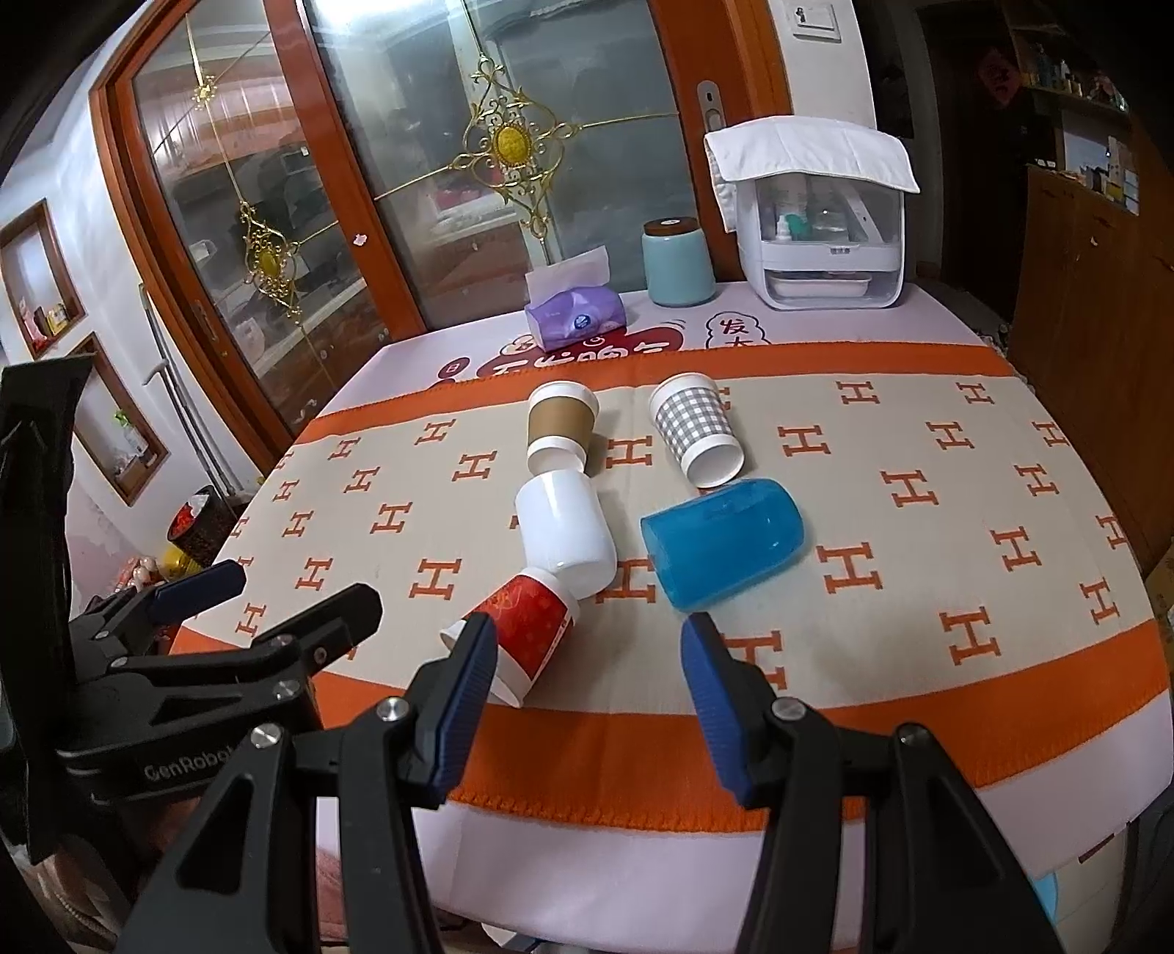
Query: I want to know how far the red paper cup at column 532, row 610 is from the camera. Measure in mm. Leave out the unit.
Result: 276
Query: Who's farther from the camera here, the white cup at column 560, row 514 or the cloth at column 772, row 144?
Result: cloth
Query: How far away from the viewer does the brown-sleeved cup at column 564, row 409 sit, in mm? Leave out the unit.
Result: 417
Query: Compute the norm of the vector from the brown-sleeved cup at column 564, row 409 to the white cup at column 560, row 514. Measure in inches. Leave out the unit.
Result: 5.2
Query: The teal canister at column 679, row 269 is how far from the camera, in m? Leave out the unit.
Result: 0.613
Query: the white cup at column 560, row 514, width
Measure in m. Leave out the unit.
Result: 0.063
